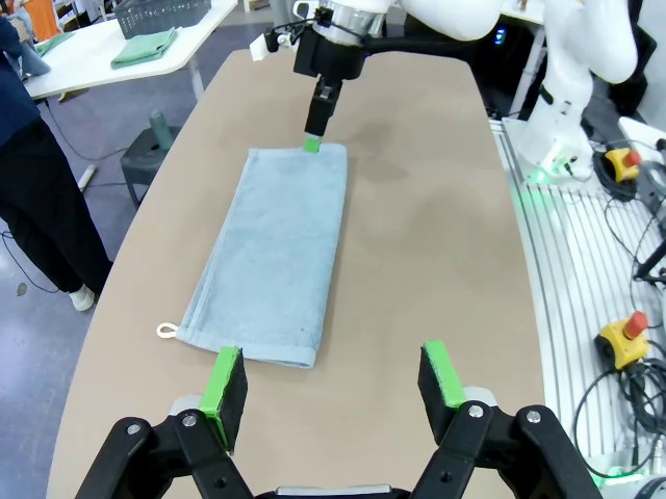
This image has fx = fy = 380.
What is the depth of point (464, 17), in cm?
37.2
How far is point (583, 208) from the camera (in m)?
0.736
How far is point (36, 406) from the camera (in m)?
1.170
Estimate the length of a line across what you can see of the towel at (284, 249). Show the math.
Actual span ≈ 16.7 cm
Edge pixels: (218, 237), (334, 259)
Span in pixels = √((334 - 218)² + (259 - 237)²) = 118 px
